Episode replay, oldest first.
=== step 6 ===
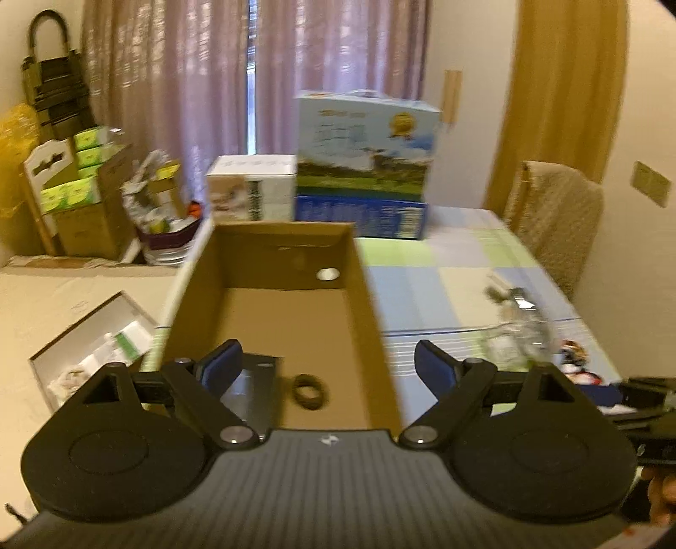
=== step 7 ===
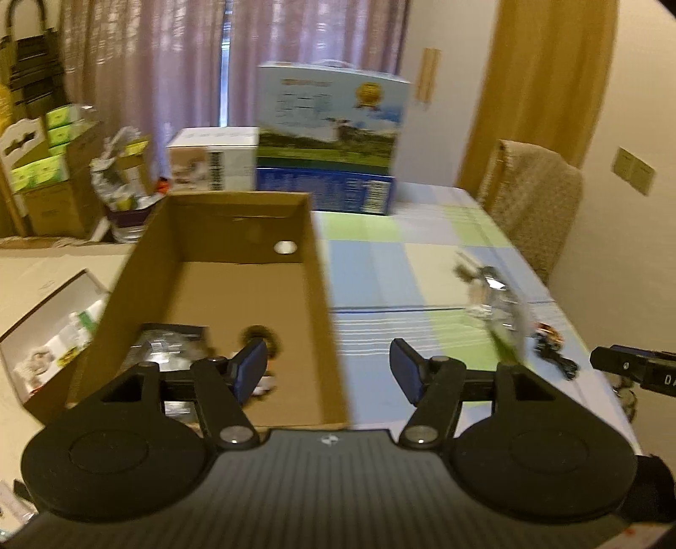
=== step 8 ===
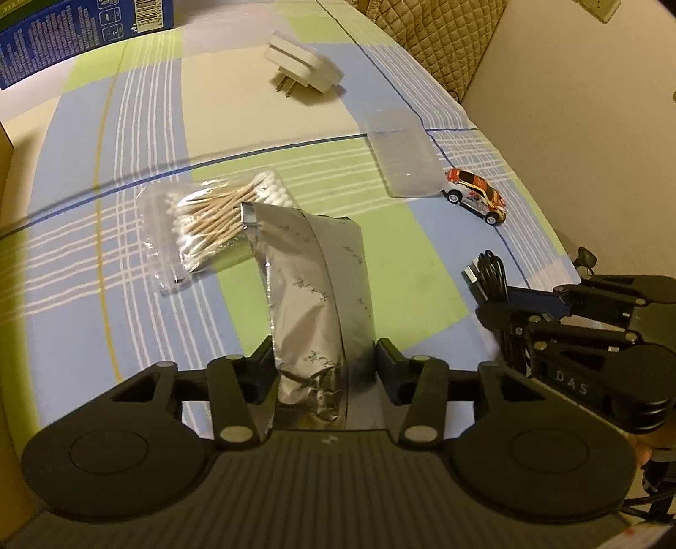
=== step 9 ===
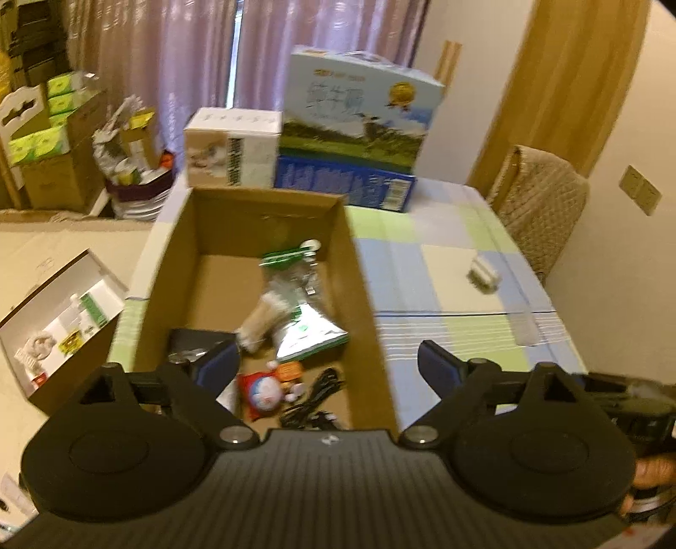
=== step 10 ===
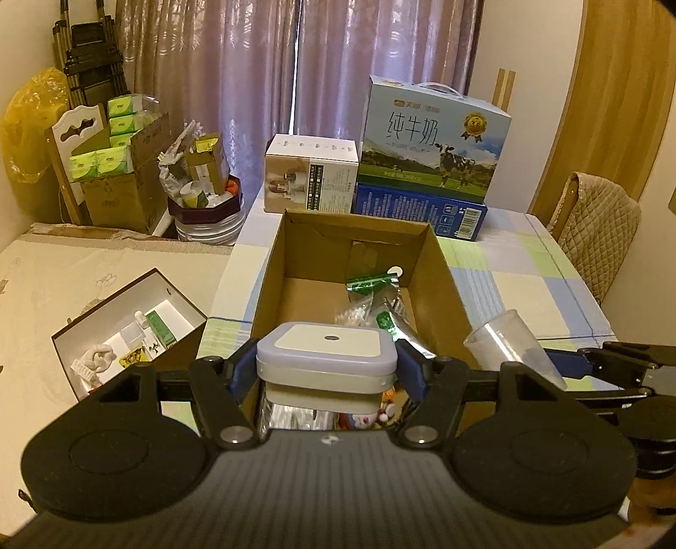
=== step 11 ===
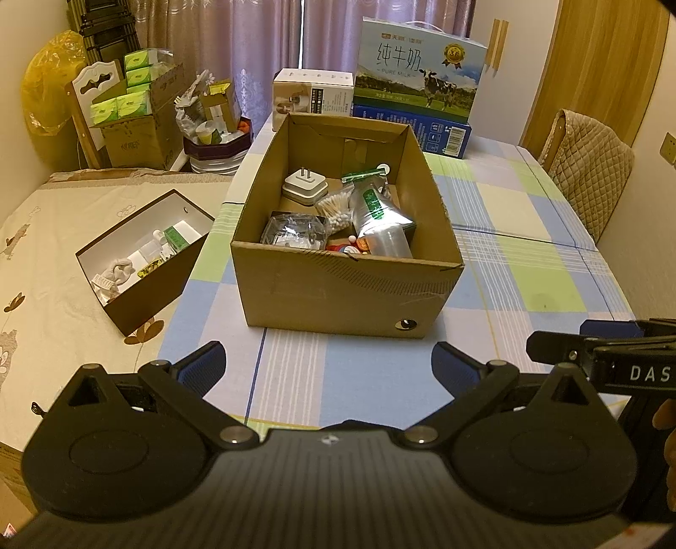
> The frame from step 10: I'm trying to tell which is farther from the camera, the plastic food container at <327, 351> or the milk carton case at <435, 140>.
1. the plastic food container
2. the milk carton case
2. the milk carton case
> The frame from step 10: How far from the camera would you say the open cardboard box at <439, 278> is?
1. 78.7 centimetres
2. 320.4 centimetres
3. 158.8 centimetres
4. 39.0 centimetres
4. 39.0 centimetres
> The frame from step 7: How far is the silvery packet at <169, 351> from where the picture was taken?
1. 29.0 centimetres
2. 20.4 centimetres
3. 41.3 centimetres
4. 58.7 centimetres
1. 29.0 centimetres
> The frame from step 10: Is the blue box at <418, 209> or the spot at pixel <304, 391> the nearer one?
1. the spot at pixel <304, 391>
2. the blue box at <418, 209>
1. the spot at pixel <304, 391>
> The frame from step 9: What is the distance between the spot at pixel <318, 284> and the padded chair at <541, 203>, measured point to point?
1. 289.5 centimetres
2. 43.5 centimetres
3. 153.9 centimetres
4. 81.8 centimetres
4. 81.8 centimetres
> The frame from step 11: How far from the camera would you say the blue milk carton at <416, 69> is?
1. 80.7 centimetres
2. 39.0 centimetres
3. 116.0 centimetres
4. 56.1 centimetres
4. 56.1 centimetres
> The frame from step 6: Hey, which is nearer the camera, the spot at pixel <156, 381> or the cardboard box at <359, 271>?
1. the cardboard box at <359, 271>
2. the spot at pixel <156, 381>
2. the spot at pixel <156, 381>
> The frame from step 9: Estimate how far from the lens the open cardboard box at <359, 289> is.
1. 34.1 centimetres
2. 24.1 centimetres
1. 34.1 centimetres
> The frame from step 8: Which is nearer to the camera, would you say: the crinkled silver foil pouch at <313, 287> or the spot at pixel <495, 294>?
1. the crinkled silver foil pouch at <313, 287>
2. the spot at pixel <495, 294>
1. the crinkled silver foil pouch at <313, 287>
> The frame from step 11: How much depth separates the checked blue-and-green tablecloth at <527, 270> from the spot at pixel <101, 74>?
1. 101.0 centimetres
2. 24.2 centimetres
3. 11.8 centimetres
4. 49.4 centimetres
4. 49.4 centimetres
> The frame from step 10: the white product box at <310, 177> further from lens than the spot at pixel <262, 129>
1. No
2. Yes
1. No
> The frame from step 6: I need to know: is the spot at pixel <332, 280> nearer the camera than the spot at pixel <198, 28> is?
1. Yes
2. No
1. Yes
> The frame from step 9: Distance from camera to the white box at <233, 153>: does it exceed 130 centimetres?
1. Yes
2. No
2. No
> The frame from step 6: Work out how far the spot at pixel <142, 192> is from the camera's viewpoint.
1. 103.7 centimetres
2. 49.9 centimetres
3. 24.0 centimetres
1. 103.7 centimetres
